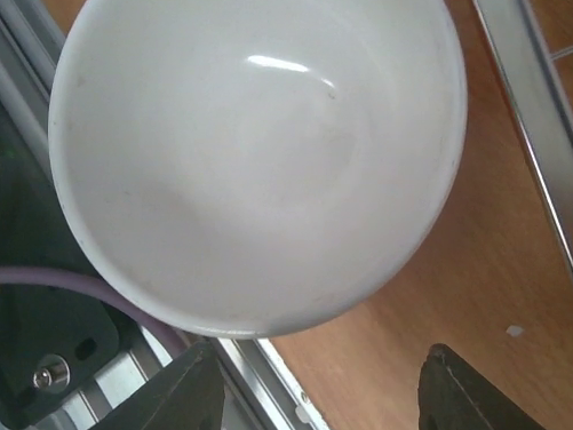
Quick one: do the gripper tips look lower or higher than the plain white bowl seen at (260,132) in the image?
lower

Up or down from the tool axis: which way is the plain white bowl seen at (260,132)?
up

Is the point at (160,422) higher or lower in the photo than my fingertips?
lower

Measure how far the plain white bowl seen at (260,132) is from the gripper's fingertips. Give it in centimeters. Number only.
9.5

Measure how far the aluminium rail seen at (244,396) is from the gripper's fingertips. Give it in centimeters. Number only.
9.4

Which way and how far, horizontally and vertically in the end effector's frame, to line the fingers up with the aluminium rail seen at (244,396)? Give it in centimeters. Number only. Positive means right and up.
-3.0, -7.0

